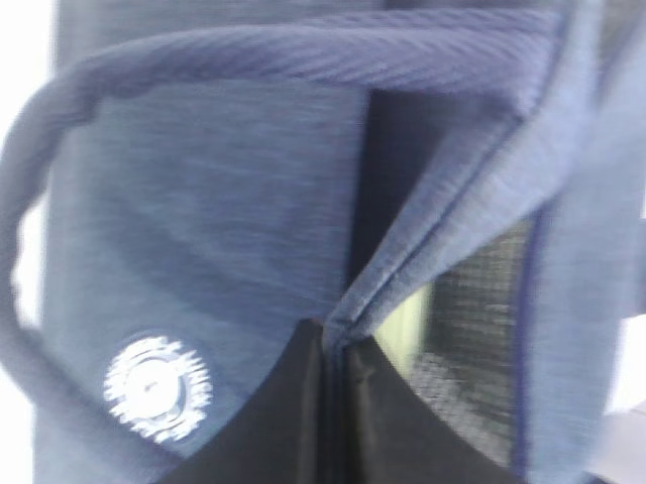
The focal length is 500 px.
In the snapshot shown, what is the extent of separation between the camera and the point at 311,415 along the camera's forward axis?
0.08 meters

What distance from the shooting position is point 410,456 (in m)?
0.07

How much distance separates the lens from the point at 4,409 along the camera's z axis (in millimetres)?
192

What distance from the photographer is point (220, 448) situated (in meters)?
0.07

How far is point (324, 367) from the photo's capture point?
0.10 metres

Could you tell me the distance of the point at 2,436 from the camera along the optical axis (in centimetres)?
19.3

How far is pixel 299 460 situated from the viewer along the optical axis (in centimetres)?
6.7

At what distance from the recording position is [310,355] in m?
0.10

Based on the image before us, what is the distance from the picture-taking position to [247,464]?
0.216 ft
